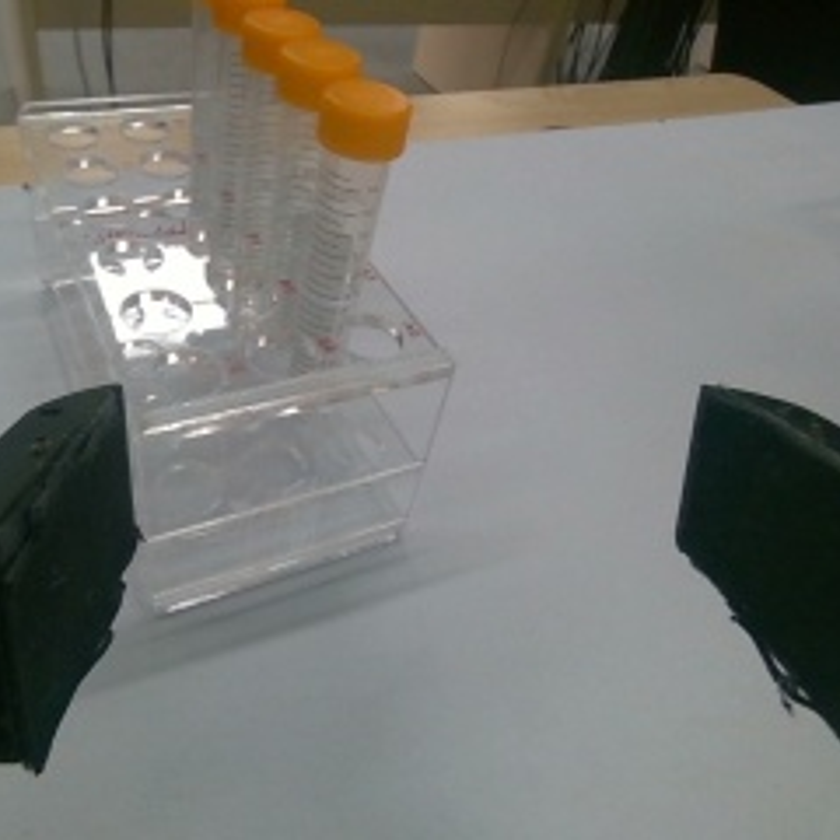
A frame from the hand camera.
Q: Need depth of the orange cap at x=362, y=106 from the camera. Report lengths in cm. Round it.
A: 17 cm
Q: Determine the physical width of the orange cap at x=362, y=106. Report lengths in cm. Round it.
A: 2 cm
